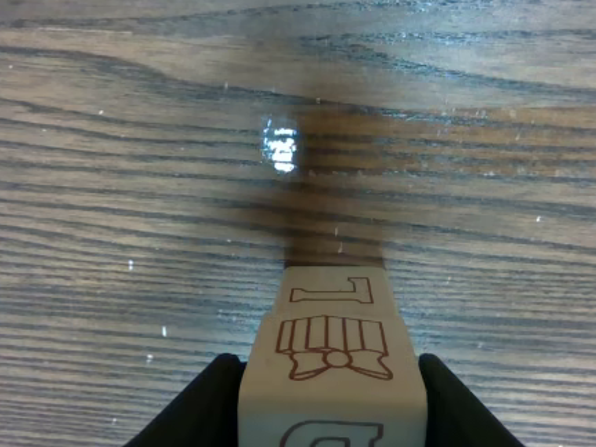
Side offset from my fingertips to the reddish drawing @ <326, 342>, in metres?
0.003 m to the right
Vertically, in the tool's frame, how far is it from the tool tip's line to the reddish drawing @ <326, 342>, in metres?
0.011 m up
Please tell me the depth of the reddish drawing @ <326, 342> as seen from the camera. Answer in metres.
0.089 m
